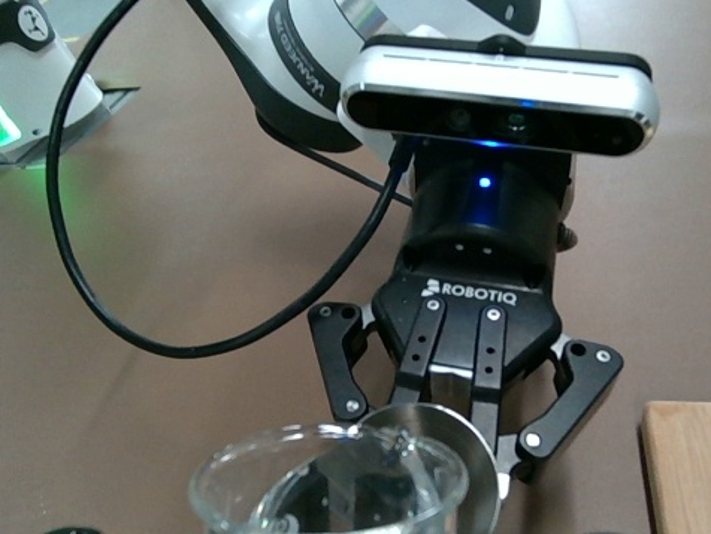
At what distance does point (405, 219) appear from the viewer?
0.474 m

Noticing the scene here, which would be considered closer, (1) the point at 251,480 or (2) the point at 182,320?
(1) the point at 251,480

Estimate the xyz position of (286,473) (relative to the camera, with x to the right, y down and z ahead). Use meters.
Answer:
(-0.016, 0.049, 0.135)

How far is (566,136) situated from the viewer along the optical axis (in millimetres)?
208

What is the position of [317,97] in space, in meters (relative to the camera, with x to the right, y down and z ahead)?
(-0.021, -0.095, 0.334)

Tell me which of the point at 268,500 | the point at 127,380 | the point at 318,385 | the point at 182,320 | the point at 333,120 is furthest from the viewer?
the point at 182,320

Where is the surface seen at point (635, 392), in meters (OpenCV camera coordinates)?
(0.157, 0.070, 0.310)

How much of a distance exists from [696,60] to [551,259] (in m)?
0.458

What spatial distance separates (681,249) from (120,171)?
555mm

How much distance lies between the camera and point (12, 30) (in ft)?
2.232

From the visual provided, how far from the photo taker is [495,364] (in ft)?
0.691

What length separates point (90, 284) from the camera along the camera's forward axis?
0.503 meters

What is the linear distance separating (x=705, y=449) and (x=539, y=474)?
11.8 cm

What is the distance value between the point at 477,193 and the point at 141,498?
257 millimetres

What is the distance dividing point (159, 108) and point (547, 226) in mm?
634

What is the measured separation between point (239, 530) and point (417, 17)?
25.1cm

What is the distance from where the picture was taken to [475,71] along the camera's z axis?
0.210m

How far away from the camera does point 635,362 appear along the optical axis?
325 millimetres

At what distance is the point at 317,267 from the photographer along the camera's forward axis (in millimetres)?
454

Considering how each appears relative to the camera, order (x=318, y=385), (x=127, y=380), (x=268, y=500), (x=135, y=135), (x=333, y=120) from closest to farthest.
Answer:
1. (x=268, y=500)
2. (x=333, y=120)
3. (x=318, y=385)
4. (x=127, y=380)
5. (x=135, y=135)

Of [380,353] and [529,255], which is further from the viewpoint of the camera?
[380,353]

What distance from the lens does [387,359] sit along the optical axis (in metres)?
0.368

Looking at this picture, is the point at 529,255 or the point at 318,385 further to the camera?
the point at 318,385
